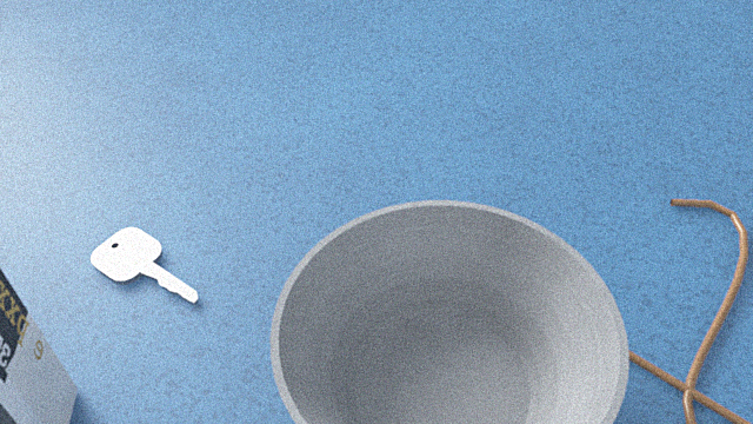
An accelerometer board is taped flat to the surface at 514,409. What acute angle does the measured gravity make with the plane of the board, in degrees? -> 90°
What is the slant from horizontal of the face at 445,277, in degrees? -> 59°
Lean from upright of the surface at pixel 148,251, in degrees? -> 90°
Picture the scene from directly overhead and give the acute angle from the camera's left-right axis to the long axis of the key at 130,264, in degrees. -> 36°
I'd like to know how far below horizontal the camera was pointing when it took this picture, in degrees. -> 47°
